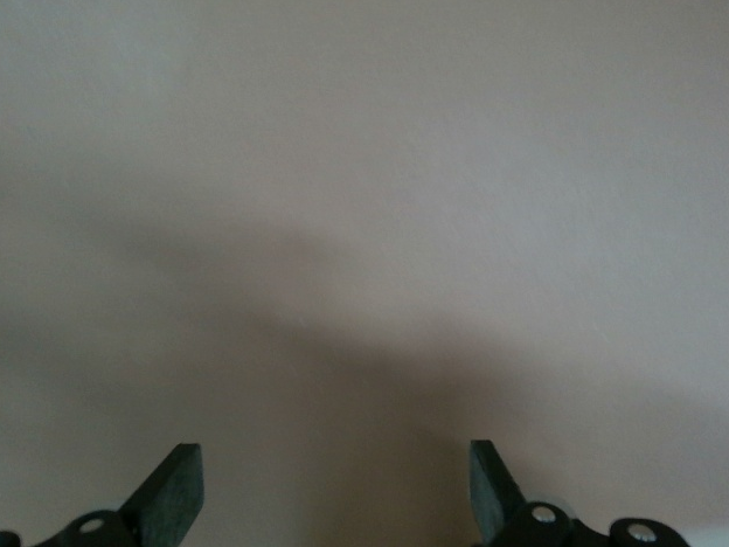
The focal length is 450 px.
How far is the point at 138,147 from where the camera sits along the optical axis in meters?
0.30

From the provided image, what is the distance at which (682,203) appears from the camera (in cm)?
31.4

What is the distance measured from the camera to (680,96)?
30.3 centimetres

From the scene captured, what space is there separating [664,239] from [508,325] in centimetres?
12.5

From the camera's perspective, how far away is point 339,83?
29.9 centimetres

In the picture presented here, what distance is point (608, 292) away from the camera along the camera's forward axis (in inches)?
12.75

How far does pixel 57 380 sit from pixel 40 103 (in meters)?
0.19

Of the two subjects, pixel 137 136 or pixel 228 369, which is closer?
pixel 137 136

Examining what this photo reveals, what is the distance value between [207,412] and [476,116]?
28.4 centimetres

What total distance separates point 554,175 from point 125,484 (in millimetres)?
390

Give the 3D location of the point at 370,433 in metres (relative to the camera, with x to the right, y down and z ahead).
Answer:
(0.005, 0.120, 0.339)

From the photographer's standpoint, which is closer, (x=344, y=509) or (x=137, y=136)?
(x=137, y=136)

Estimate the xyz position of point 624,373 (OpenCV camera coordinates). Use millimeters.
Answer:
(194, 75, 334)

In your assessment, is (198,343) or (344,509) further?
(344,509)

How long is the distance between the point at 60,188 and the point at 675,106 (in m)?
0.42

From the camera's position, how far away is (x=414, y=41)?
29.6 cm

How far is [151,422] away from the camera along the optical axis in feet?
1.10

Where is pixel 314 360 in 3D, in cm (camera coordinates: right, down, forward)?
(-3.6, 6.3, 32.9)

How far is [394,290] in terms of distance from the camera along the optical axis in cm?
32.2

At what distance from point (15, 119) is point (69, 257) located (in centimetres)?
9.5

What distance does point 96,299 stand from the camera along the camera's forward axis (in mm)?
320
